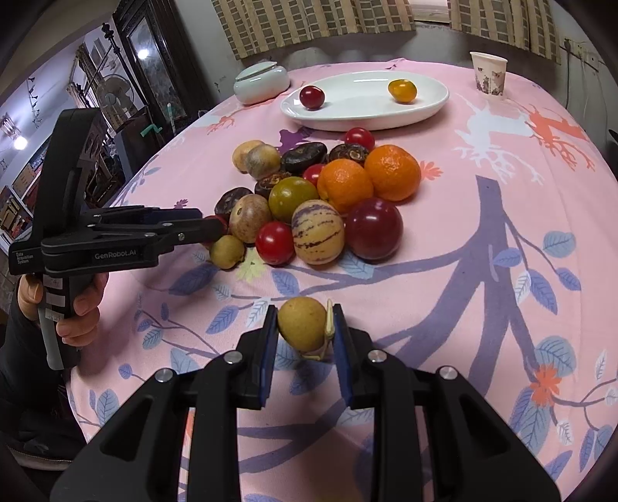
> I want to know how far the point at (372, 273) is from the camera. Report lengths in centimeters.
Roughly 15.2 centimeters from the viewpoint.
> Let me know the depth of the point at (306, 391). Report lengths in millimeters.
Approximately 116 millimeters.
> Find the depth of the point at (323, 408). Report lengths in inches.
4.3 inches, roughly.
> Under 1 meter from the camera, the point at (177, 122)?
no
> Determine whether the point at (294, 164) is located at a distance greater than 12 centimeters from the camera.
yes
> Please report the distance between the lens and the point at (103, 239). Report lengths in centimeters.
9.7 centimeters or so.
